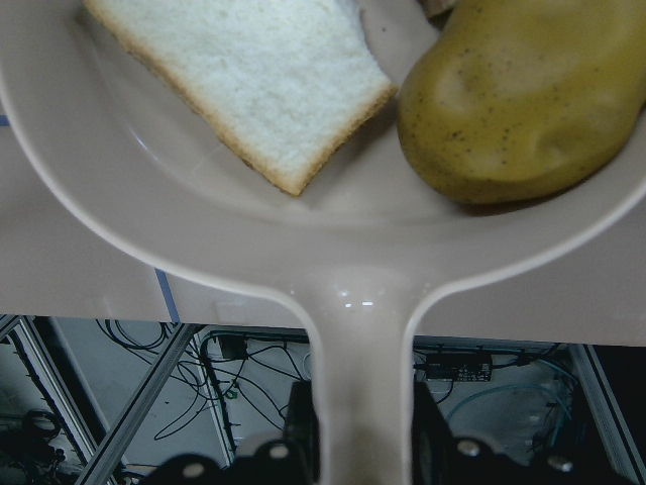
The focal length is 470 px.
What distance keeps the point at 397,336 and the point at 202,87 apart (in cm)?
10.8

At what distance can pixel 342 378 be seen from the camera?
0.125m

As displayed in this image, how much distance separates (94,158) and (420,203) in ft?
0.367

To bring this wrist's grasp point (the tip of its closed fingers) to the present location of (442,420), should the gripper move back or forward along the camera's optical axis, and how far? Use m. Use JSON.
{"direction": "back", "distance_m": 0.030}

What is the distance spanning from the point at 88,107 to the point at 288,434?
0.408 feet

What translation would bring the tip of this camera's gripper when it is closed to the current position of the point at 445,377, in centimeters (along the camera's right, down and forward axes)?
(30.3, 29.4, 106.7)

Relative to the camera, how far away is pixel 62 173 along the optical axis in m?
0.130

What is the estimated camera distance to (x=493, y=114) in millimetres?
140

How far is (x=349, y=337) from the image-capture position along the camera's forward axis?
12.7 centimetres

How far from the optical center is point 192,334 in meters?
1.179

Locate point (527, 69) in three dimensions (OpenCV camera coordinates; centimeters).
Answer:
(5.7, -4.9, 13.3)

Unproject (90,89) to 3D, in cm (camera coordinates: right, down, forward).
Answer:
(-8.2, -5.3, 16.3)

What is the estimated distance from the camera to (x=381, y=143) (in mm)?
176

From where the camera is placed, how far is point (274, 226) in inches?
6.77

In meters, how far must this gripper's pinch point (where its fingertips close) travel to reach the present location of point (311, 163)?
0.088

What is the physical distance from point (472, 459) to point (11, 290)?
0.572m

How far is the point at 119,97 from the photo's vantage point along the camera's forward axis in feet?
0.557

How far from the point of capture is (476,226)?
15.8cm

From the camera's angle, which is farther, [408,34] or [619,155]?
[408,34]

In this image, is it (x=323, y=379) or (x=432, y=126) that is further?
(x=432, y=126)

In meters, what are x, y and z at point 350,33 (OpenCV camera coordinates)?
(0.009, -0.072, 0.162)

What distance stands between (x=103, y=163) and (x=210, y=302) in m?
0.337

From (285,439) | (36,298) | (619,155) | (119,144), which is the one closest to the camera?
(285,439)

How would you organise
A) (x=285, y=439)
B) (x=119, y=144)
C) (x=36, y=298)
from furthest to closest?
(x=36, y=298) → (x=119, y=144) → (x=285, y=439)

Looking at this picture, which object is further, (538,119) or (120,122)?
(120,122)

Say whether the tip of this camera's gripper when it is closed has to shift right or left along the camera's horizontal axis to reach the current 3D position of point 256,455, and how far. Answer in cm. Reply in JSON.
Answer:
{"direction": "left", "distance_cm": 2.8}

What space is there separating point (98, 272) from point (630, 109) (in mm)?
481
